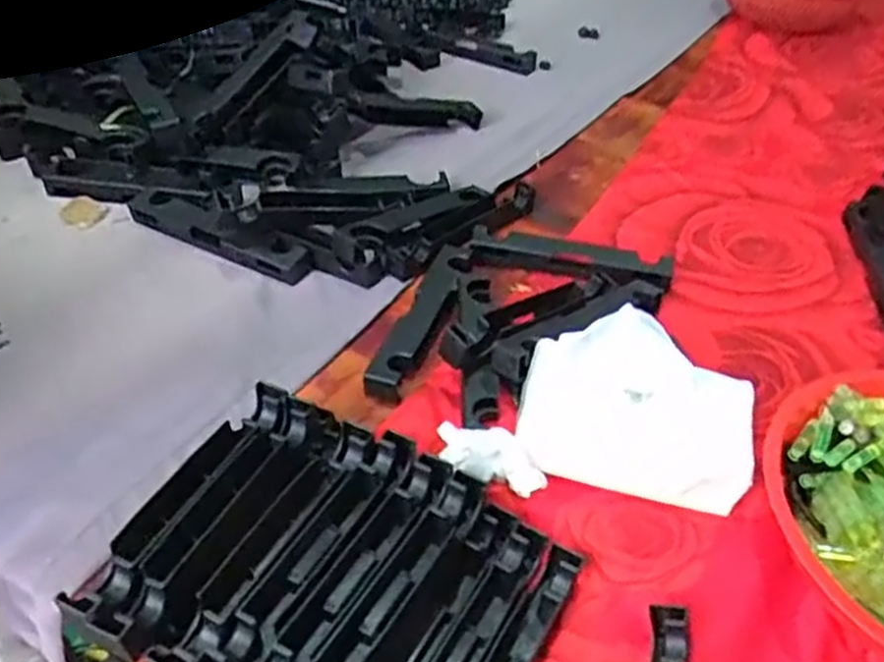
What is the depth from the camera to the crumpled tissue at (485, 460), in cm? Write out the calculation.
Edge pixels: (438, 436), (545, 475)
Physical size across the view ≈ 8.1 cm
Size in pixels = √((545 - 438)² + (475 - 436)²) = 114 px
Focal length ≈ 780 px
Depth = focal length × physical size / size in pixels = 780 × 8.1 / 114 = 55.4 cm
